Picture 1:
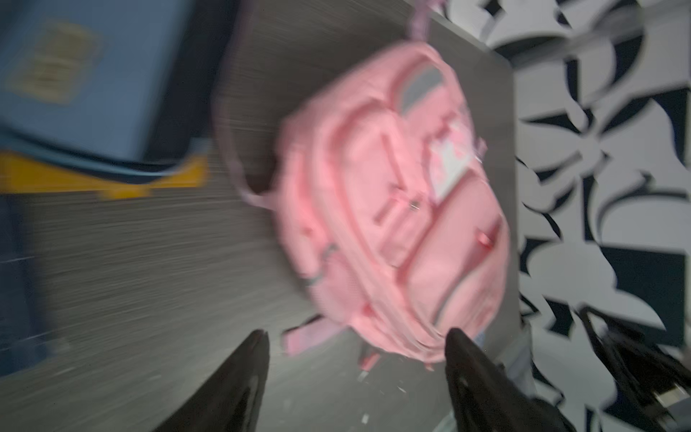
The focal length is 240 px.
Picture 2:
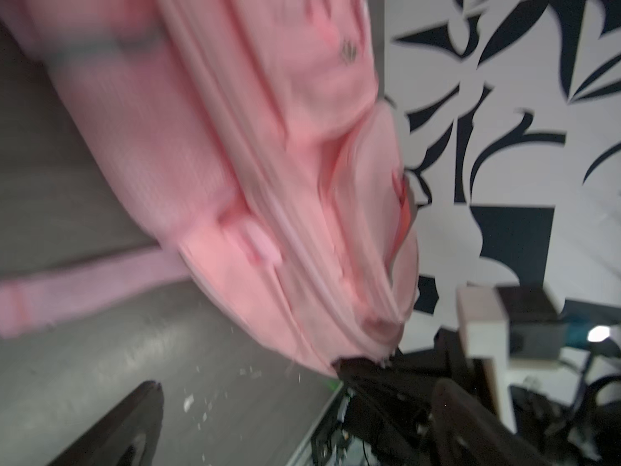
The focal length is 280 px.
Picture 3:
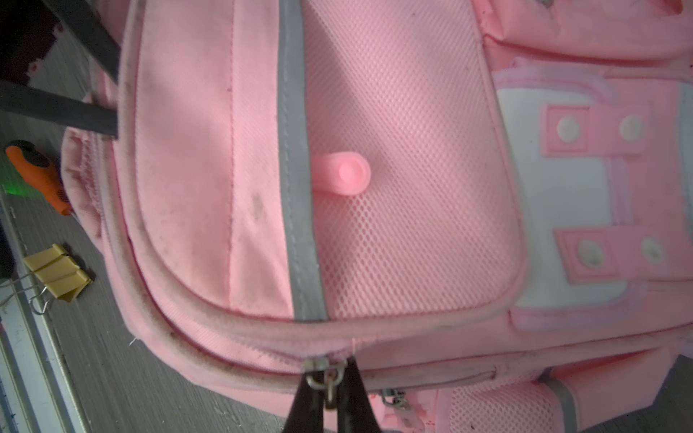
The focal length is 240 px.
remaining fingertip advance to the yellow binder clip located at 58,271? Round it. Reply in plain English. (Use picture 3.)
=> 13 cm from the fingertips.
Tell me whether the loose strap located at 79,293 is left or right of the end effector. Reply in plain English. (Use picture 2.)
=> It's left for the loose strap located at 79,293.
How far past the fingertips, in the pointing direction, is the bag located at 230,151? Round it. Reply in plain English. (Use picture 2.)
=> 9 cm.
